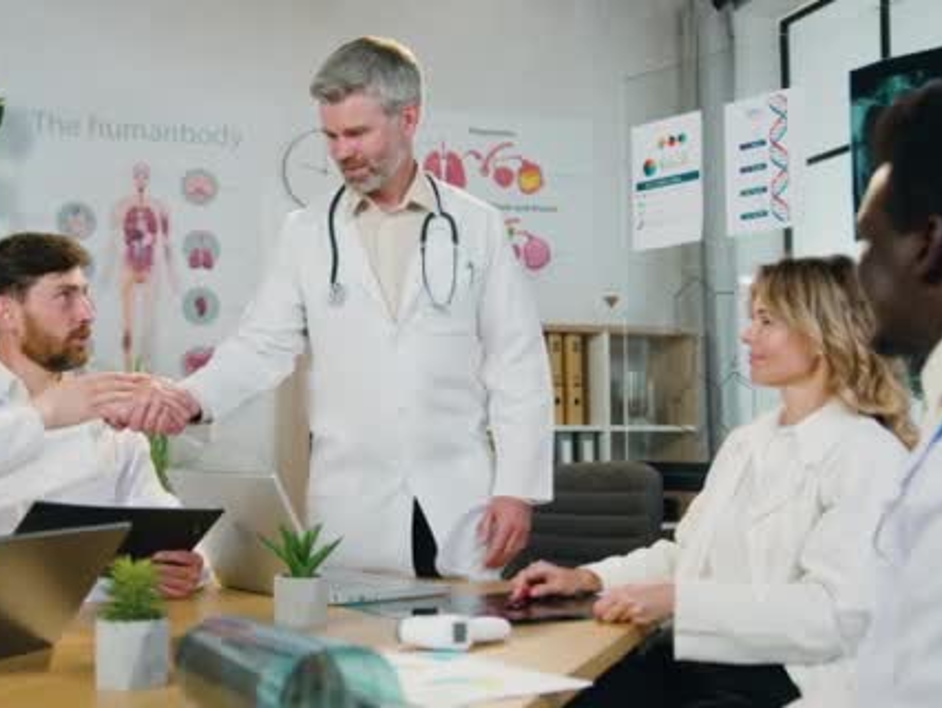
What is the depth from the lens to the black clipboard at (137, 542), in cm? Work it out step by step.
Edge pixels: (17, 527), (206, 535)
Real size across the line of sight ~ 26.7 cm
Apparent size = sqrt((206 - 17)**2 + (535 - 527)**2) = 189 px
Focal length ~ 1260 px
Depth = focal length * real size / apparent size = 1260 * 26.7 / 189 = 178.0 cm
